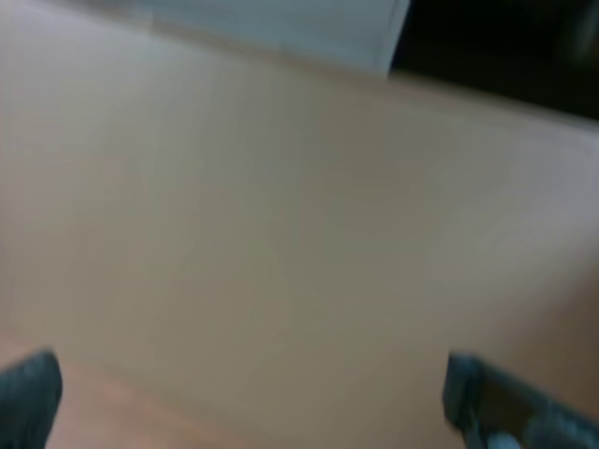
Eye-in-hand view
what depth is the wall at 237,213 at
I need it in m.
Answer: about 0.821 meters
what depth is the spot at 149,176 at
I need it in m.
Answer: about 0.838 meters
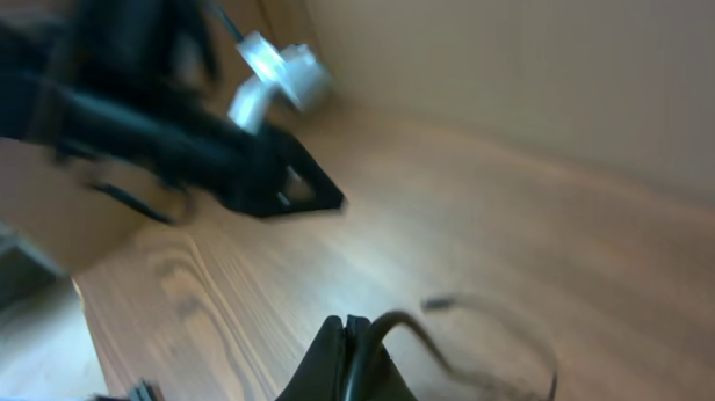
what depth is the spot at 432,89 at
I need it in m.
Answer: about 0.804 meters
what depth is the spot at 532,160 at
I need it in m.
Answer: about 0.696 meters
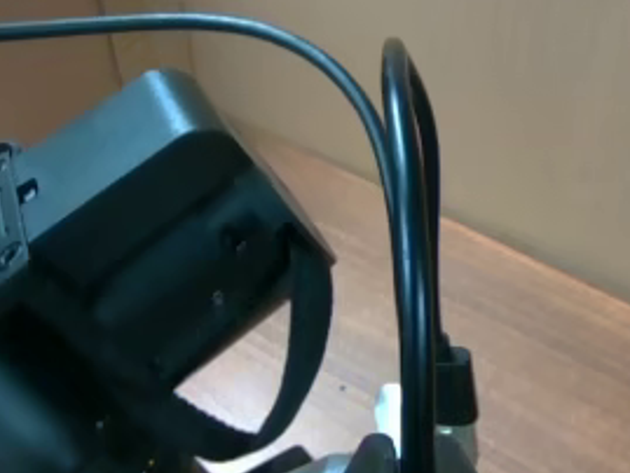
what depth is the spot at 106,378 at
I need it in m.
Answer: about 0.199 meters
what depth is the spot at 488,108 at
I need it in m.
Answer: about 0.743 meters
